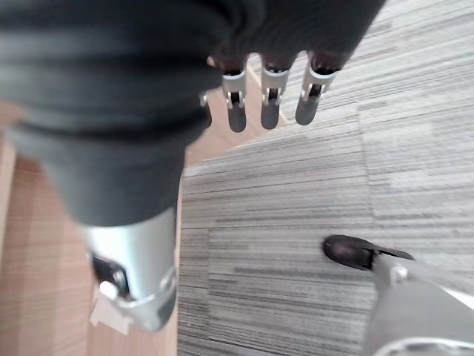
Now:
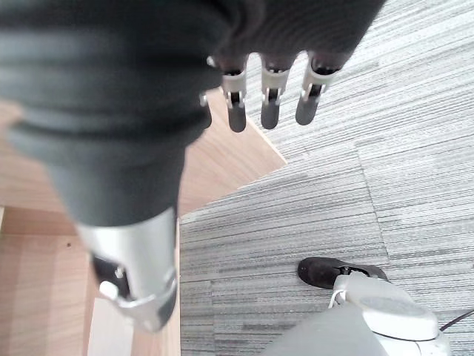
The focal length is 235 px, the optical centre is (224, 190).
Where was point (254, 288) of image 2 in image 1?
[246, 239]
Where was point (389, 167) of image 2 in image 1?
[387, 133]
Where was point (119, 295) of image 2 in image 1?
on the gripper
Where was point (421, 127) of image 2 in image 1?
[425, 94]
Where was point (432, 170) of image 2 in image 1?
[429, 137]
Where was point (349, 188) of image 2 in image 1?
[346, 152]
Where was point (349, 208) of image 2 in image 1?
[343, 170]
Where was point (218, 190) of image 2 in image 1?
[219, 145]
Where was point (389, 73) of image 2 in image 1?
[401, 36]
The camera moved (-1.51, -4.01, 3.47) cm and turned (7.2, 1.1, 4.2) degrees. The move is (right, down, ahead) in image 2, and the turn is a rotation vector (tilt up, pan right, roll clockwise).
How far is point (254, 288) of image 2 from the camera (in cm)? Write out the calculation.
In image 1: (246, 239)
Lens distortion: small
Corrected for the turn = (246, 239) rotated by (-7.2, -1.1, -4.2) degrees = (247, 269)
Disparity in y = 269 - 288 = -19 px
Pixels from centre = 269 - 190 = 79 px
Depth = (focal length * move down - pixels from centre * move ahead) / disparity = (235 * (-4.01) - 79 * 3.47) / (-19) = (-942.35 - 274.13) / (-19) = -1216.48 / (-19) = 64.0 cm
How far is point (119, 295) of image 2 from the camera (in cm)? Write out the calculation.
In image 1: it moves with the camera, so can't triangulate
Depth ≈ 11.3 cm
